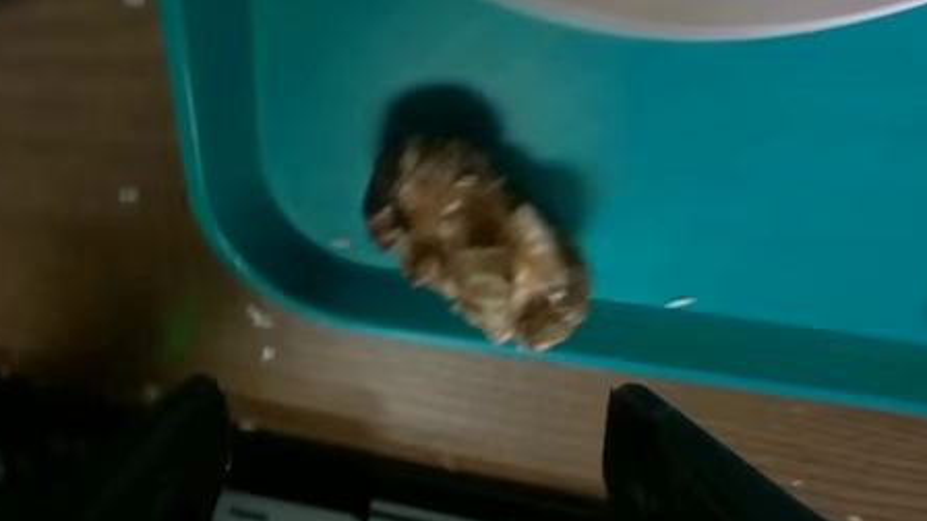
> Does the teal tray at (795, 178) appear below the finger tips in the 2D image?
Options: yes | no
no
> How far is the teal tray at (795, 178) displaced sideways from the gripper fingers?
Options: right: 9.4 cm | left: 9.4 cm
right: 9.4 cm
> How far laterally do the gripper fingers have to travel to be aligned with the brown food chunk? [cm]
right: 1.5 cm
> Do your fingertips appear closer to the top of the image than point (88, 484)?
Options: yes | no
yes
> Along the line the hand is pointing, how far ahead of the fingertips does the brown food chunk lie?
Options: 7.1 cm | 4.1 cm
7.1 cm
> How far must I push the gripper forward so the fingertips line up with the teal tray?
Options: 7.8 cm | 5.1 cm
7.8 cm
